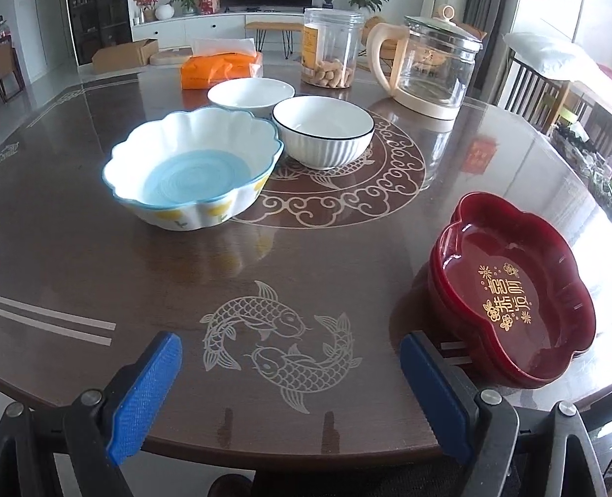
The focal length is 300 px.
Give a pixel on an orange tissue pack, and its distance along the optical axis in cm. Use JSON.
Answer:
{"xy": [221, 68], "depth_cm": 46.4}

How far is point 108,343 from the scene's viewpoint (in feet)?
0.61

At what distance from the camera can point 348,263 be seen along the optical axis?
25.7 cm

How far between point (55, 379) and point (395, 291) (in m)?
0.29

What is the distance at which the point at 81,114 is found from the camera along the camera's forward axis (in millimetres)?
434

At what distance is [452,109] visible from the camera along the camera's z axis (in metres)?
0.49

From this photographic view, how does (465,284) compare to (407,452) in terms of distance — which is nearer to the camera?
(407,452)

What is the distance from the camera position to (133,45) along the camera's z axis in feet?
6.46

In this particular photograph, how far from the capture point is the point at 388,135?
418 mm

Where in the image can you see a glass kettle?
(429, 61)

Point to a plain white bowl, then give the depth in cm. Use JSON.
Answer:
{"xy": [251, 95], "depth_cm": 38.5}

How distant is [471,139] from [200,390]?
1.817 ft

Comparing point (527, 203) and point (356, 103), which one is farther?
point (356, 103)

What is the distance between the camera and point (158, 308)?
211 millimetres

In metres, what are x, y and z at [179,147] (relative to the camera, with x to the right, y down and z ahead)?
(-0.148, -0.121, 0.322)

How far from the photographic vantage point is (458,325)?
7.37 inches

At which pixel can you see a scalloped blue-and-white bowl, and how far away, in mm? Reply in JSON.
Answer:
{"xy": [192, 166], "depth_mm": 311}

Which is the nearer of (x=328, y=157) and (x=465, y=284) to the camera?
(x=465, y=284)

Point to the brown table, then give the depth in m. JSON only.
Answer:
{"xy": [63, 257], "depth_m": 0.227}

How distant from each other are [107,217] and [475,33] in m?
2.41

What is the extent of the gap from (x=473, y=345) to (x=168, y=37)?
3236mm

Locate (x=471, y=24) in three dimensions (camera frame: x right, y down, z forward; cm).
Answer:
(143.8, -189.7, 176.2)
